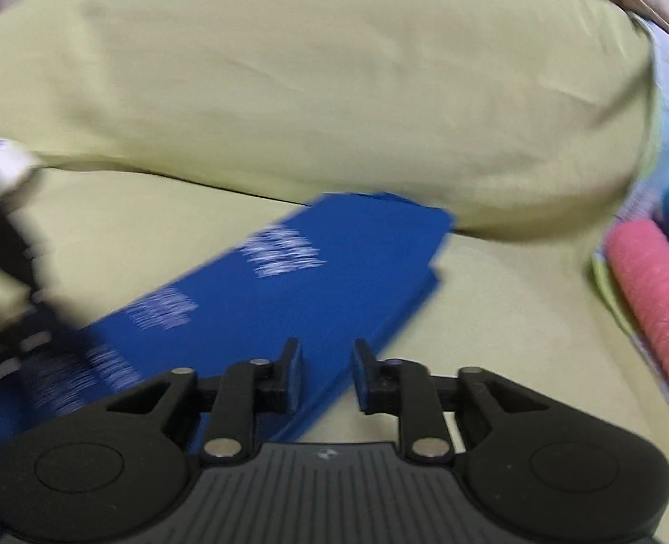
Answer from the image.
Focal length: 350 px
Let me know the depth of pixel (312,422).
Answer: 150 mm
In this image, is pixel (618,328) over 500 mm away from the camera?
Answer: nope
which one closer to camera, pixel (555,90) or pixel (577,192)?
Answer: pixel (555,90)
